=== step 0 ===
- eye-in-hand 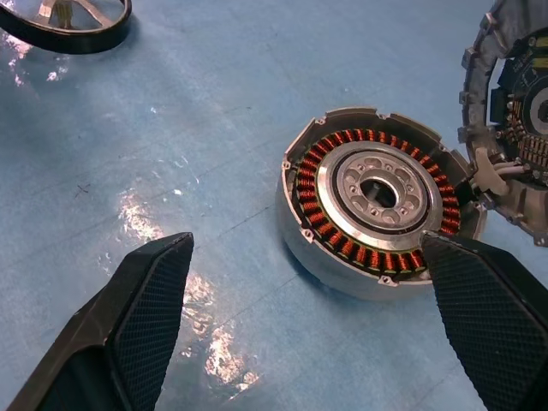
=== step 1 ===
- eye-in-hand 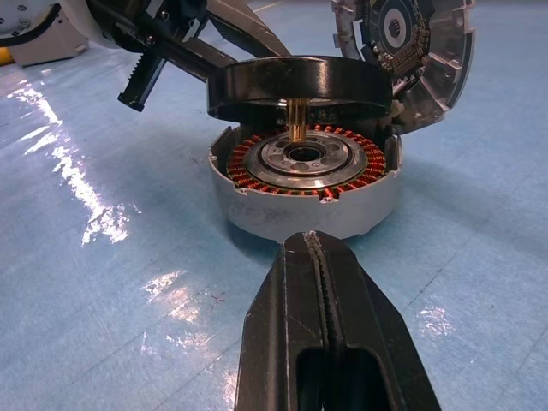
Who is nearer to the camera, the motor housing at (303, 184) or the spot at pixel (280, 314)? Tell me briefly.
The spot at pixel (280, 314), it seems.
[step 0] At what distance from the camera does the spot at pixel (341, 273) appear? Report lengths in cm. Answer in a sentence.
I'd say 14.8 centimeters.
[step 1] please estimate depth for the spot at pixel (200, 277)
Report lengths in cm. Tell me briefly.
About 16.0 centimeters from the camera.
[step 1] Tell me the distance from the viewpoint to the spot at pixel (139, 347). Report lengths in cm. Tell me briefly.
Roughly 13.7 centimeters from the viewpoint.
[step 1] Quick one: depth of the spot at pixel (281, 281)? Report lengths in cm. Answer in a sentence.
The camera is 7.2 centimeters from the spot at pixel (281, 281).
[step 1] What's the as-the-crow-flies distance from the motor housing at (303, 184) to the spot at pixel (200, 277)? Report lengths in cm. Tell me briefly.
Best guess: 6.7 centimeters.
